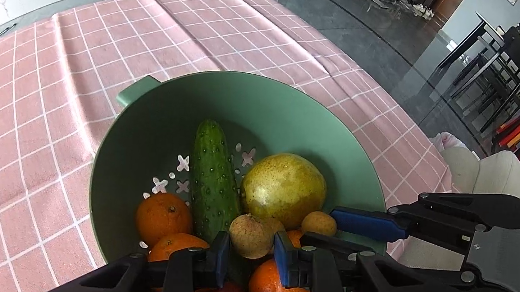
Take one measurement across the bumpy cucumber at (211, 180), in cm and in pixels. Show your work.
Physical span ≈ 3.5 cm
Endpoints: (190, 183), (235, 177)
Span in the image = √((235 − 190)² + (183 − 177)²) = 45 px
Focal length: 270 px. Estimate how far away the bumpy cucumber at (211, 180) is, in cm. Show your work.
Depth = focal length × physical span ÷ span in the image = 270 × 3.5 ÷ 45 = 21.0 cm
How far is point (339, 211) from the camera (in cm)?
18.3
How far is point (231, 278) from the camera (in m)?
0.160
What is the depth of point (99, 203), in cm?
13.0
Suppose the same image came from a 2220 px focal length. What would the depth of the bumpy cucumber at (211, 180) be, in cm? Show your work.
Depth = focal length × physical span ÷ span in the image = 2220 × 3.5 ÷ 45 = 172.7 cm
